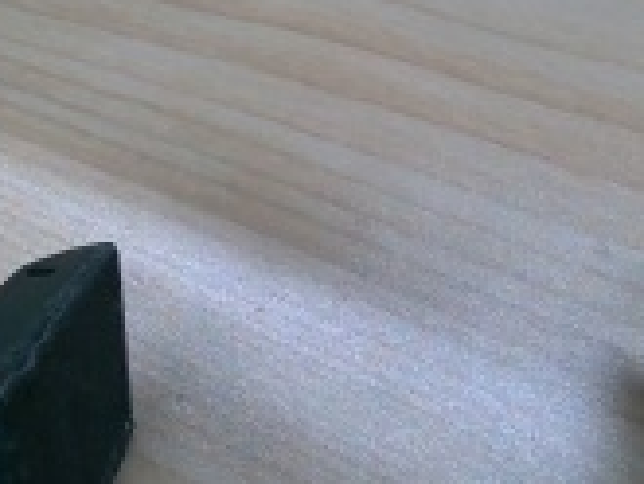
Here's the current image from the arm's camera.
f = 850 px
### depth check: pixel column 115, row 388 vs pixel column 509, row 9, which is farther
Tell me briefly.
Looks like pixel column 509, row 9.

### Camera distance of pixel column 548, row 263? Tell me briefly.
Close to 4.5 in.

### Find the distance between pixel column 462, row 345 and the camera. Tell me briefly.
Around 4.3 in.

### Along the viewing direction, how far away is pixel column 497, row 142? Tell me briefly.
About 4.9 in from the camera.

